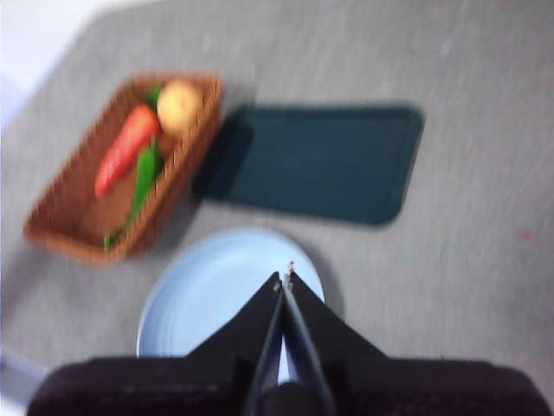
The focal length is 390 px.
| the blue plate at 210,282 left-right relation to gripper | Left |
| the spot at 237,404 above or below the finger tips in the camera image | Below |
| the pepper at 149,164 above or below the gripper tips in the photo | Above |
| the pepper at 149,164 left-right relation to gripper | Left |
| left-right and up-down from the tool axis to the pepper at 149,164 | Left: 17.7 cm and down: 6.2 cm |
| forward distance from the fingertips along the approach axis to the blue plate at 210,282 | 27.4 cm |
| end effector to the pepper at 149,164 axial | 39.7 cm |
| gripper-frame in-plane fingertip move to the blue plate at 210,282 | Left: 8.2 cm and down: 16.5 cm |
